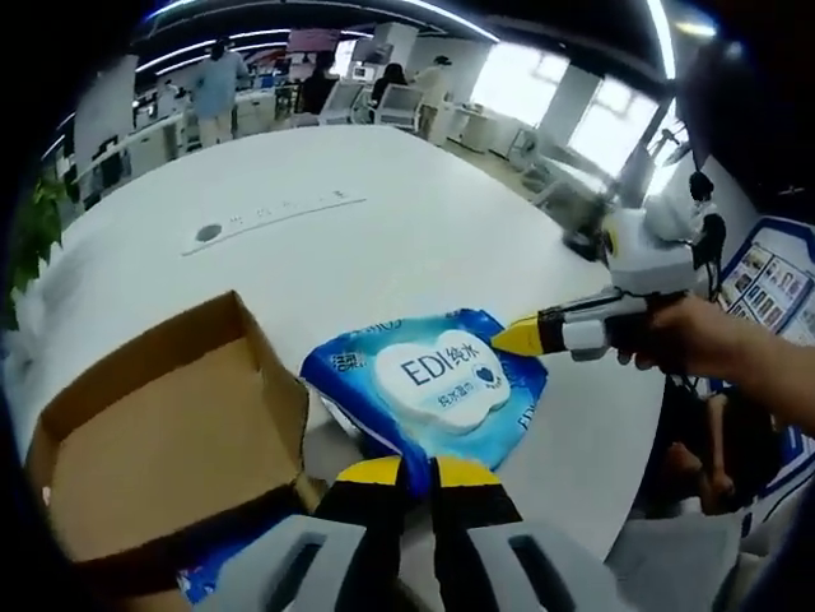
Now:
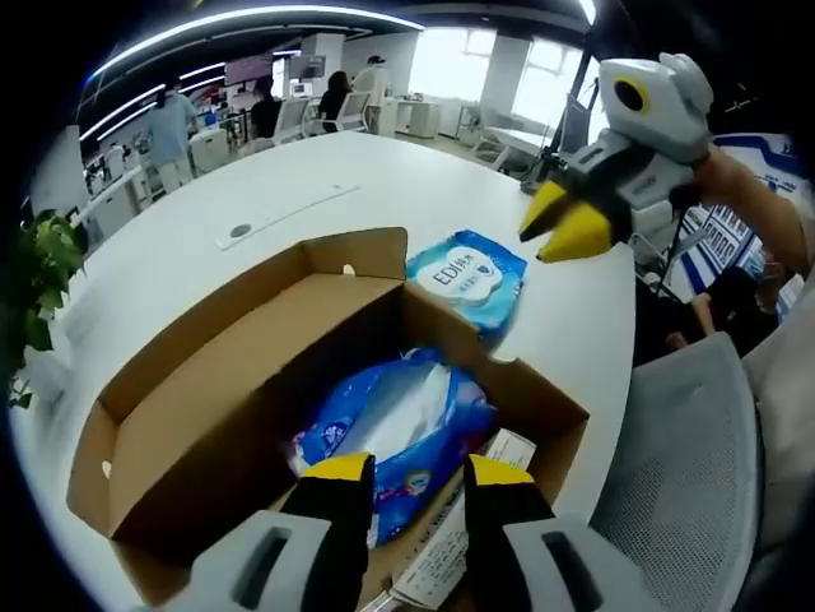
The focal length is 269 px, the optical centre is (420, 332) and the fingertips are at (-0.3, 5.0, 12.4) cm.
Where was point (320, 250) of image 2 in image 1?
[246, 318]
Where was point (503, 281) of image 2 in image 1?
[510, 399]
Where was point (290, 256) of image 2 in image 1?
[218, 308]
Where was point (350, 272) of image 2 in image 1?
[261, 382]
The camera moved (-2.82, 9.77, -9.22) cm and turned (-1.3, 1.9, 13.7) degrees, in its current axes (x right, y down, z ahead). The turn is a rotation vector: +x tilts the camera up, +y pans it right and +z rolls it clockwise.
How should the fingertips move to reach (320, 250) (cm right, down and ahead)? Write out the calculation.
In image 1: (246, 318)
Lens distortion: too large to triangulate
Estimated depth ≈ 25.0 cm
Right of the camera ≈ -10.1 cm
Down from the camera ≈ -8.3 cm
Offset = (right, down, depth) - fingertips = (-10.1, -8.3, 25.0) - (-0.3, 5.0, 12.4) = (-9.8, -13.3, 12.6) cm
If I closed now, would that point be between the fingertips? no
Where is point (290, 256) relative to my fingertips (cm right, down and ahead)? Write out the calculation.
In image 1: (218, 308)
Lens distortion: too large to triangulate
Estimated depth ≈ 25.4 cm
Right of the camera ≈ -13.8 cm
Down from the camera ≈ -8.0 cm
Offset = (right, down, depth) - fingertips = (-13.8, -8.0, 25.4) - (-0.3, 5.0, 12.4) = (-13.5, -13.0, 13.0) cm
If I closed now, would that point be between the fingertips? no
